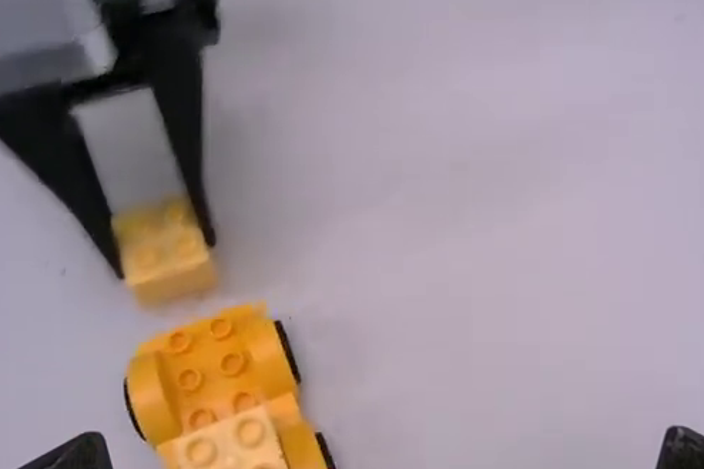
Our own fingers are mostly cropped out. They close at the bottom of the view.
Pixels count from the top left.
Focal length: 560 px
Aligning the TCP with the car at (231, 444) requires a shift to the left.
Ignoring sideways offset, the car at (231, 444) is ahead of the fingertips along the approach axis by 0.06 m.
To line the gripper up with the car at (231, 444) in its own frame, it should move 0.05 m to the left and 0.06 m down.
